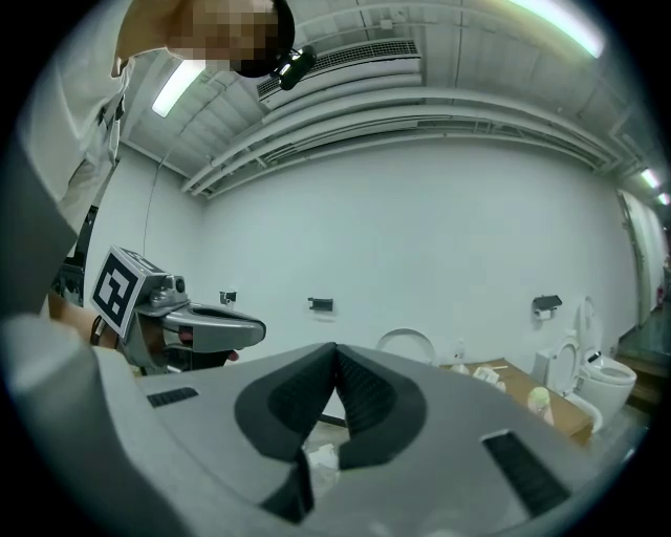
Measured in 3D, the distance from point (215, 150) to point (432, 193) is two hundred sixty-three centimetres.
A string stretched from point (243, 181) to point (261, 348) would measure two hundred one centimetres.
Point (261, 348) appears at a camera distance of one hundred thirty-one centimetres.
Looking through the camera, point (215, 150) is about one hundred fifty-four centimetres away.
